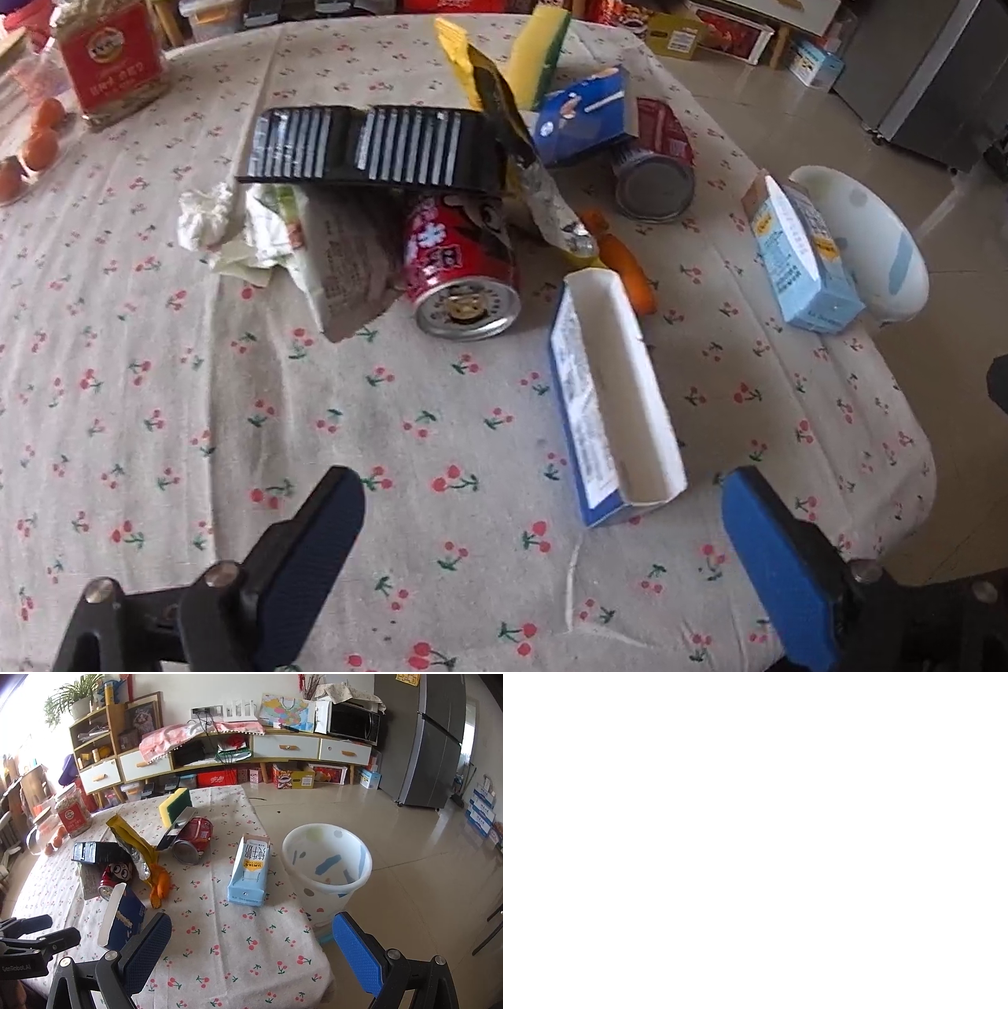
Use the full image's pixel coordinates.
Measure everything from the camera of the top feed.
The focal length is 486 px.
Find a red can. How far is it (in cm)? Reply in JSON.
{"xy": [460, 265], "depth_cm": 19.4}
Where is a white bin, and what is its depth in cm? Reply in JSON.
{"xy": [869, 242], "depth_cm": 45.9}
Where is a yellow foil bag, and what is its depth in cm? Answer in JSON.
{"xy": [515, 155], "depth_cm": 22.4}
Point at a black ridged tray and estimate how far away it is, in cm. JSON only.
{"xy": [374, 151], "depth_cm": 16.6}
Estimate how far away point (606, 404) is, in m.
0.16
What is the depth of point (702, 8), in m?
1.16
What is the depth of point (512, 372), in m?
0.23
